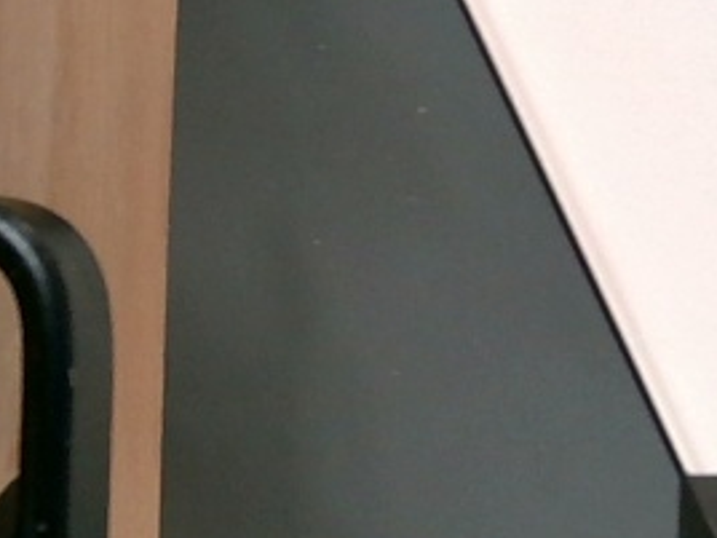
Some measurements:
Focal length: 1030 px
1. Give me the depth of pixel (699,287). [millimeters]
372 millimeters
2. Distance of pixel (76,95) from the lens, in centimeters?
24.8 centimeters
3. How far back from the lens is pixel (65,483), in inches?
5.4 inches
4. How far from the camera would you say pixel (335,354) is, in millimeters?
408 millimeters
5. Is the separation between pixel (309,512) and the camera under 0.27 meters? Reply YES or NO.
NO
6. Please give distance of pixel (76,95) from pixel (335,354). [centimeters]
18.6 centimeters
